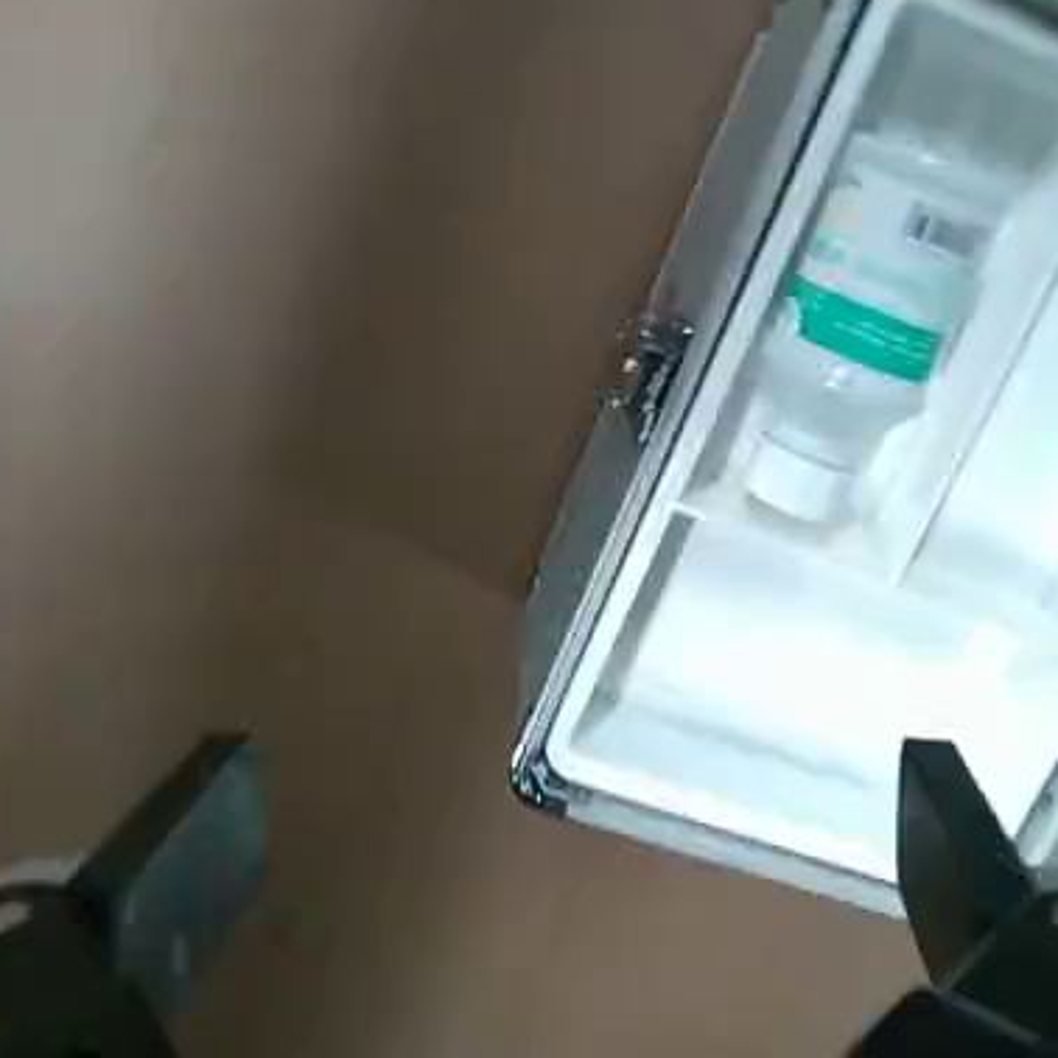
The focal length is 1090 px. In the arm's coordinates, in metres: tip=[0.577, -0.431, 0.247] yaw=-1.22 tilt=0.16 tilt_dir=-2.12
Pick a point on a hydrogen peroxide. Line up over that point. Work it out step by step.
Hydrogen peroxide: at (863, 314)
Where the gripper would land: (562, 374)
Gap right in the picture ≈ 0.073 m
Gap up in the picture ≈ 0.042 m
Picture right, in the arm's axes = (cos(yaw), sin(yaw)) = (cos(-1.22), sin(-1.22)) = (0.344, -0.939)
Picture up, in the arm's axes = (-sin(yaw), cos(yaw)) = (0.939, 0.344)
Move = gap right * picture right + gap up * picture up = 0.073 * (0.344, -0.939) + 0.042 * (0.939, 0.344) = (0.065, -0.054) m
New position = tip + move = (0.577, -0.431) + (0.065, -0.054) = (0.642, -0.485) m
Length of the move = sqrt(0.065^2 + (-0.054)^2) = 0.085 m
Already lined up (within 0.02 m)? 0.085 >= 0.02, so no
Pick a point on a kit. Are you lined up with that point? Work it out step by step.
Kit: at (1003, 474)
Where the gripper would land: (562, 374)
Gap right in the picture ≈ 0.131 m
Gap up in the picture ≈ -0.015 m
Picture right, in the arm's axes = (cos(yaw), sin(yaw)) = (cos(-1.22), sin(-1.22)) = (0.344, -0.939)
Picture up, in the arm's axes = (-sin(yaw), cos(yaw)) = (0.939, 0.344)
Move = gap right * picture right + gap up * picture up = 0.131 * (0.344, -0.939) + (-0.015) * (0.939, 0.344) = (0.031, -0.128) m
New position = tip + move = (0.577, -0.431) + (0.031, -0.128) = (0.608, -0.559) m
Length of the move = sqrt(0.031^2 + (-0.128)^2) = 0.132 m
Lined up (within 0.02 m)? 0.132 >= 0.02, so no
